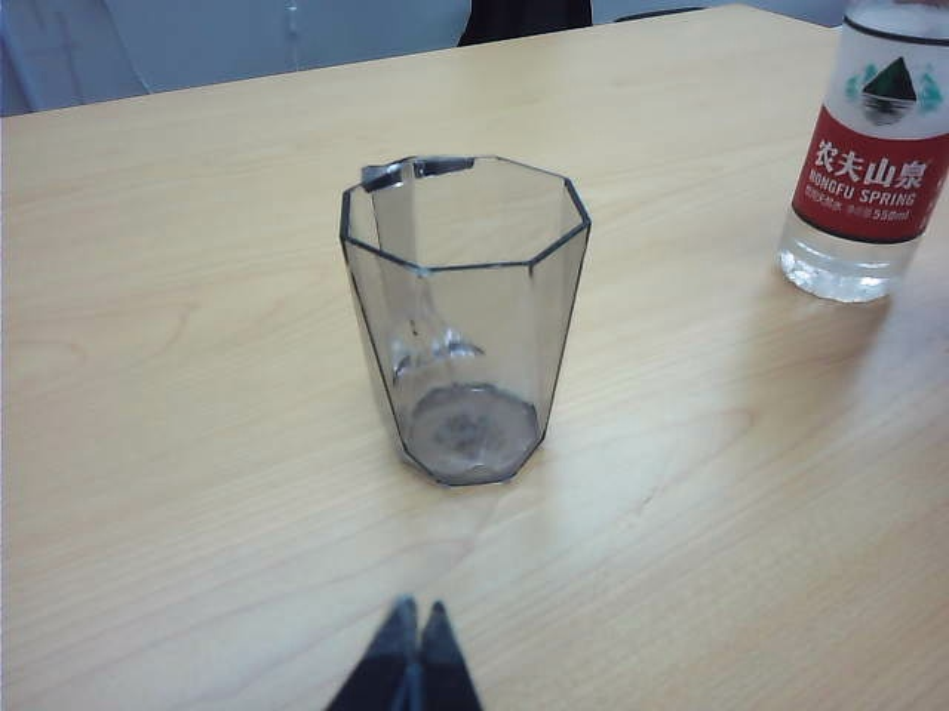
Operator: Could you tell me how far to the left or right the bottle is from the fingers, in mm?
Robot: 183 right
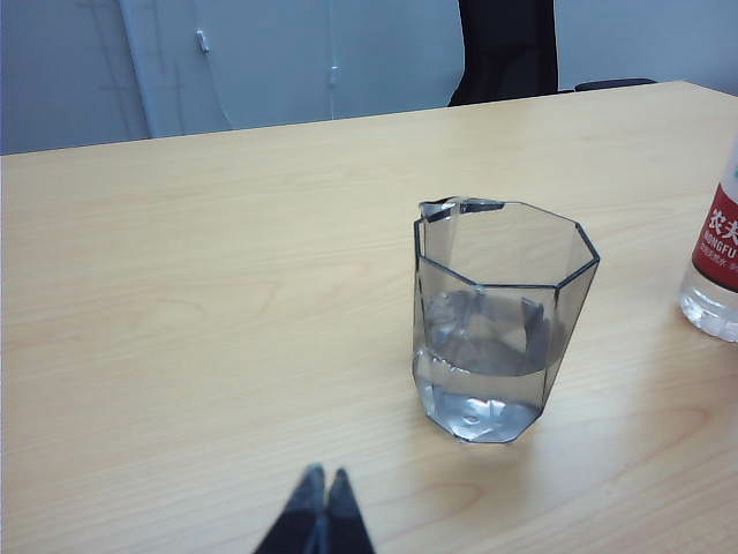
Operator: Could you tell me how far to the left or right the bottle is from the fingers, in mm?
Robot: 213 right
